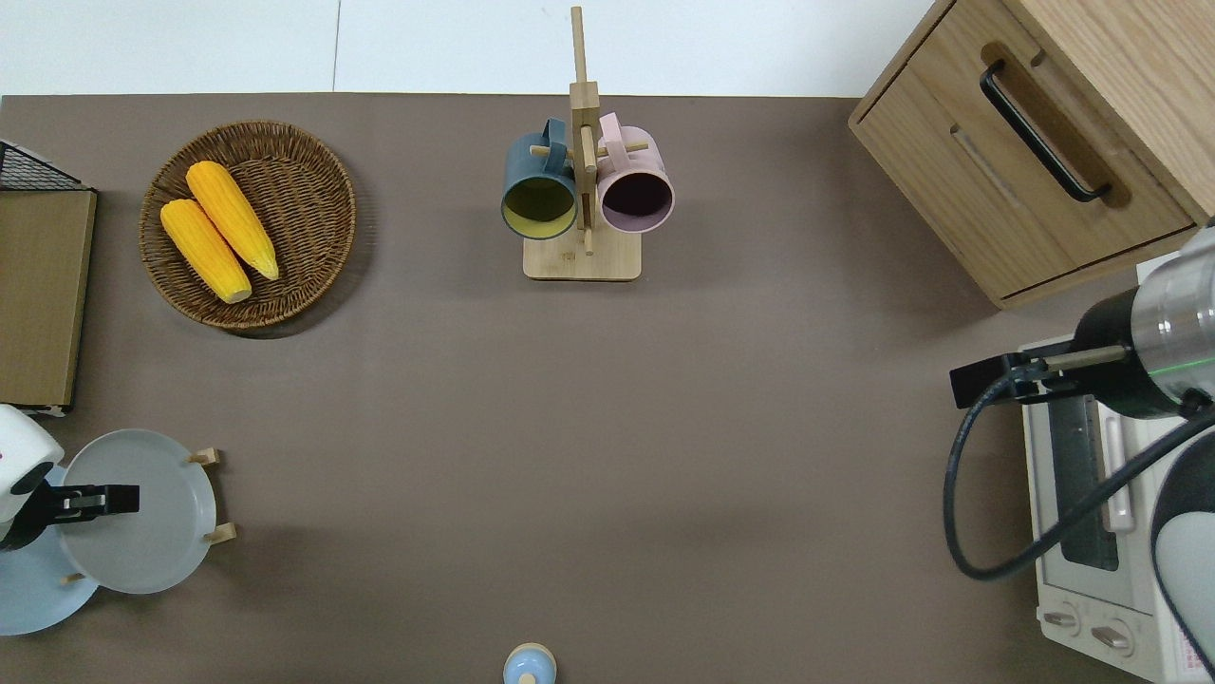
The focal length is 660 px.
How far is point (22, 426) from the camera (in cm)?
53.1
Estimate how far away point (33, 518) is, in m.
0.565
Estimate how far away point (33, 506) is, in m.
0.564
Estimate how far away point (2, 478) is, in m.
0.512
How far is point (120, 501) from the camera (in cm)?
63.3
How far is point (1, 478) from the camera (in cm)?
51.2
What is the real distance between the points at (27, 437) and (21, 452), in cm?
1.3
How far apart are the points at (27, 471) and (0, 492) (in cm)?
2.1
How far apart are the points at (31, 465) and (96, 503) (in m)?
0.099
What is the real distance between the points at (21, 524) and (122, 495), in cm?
8.7
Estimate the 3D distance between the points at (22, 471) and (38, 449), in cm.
1.9
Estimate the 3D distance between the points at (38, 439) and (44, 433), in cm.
0.8
